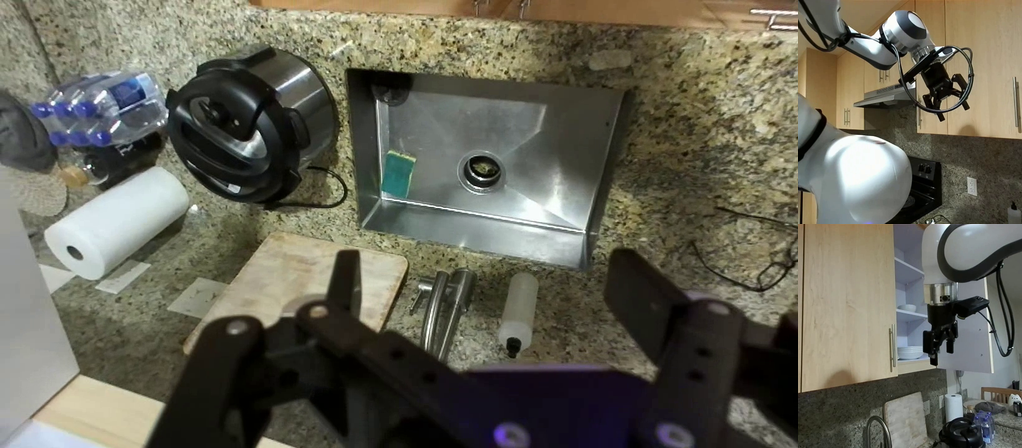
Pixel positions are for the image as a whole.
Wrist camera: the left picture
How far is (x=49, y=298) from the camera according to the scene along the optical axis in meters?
0.49

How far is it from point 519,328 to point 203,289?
0.75 meters

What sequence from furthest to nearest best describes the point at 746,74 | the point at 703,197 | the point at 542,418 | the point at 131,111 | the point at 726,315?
the point at 131,111
the point at 703,197
the point at 746,74
the point at 726,315
the point at 542,418

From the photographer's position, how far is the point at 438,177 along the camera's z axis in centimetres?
112.9

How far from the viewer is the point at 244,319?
0.357ft

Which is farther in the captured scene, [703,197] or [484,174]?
[484,174]

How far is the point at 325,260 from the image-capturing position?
3.584 feet

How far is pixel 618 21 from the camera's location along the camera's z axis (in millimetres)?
704

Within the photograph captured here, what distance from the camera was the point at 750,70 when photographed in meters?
0.67

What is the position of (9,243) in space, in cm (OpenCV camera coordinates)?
(-36.2, 1.7, 42.3)

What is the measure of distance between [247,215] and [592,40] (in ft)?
2.93

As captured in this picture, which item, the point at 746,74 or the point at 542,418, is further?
the point at 746,74

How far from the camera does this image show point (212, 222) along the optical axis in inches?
49.66

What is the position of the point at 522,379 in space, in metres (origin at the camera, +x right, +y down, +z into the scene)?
(0.025, 0.032, 0.094)

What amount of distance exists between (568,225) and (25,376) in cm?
99.7

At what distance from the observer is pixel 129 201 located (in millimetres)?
1101

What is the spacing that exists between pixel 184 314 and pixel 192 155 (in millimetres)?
459
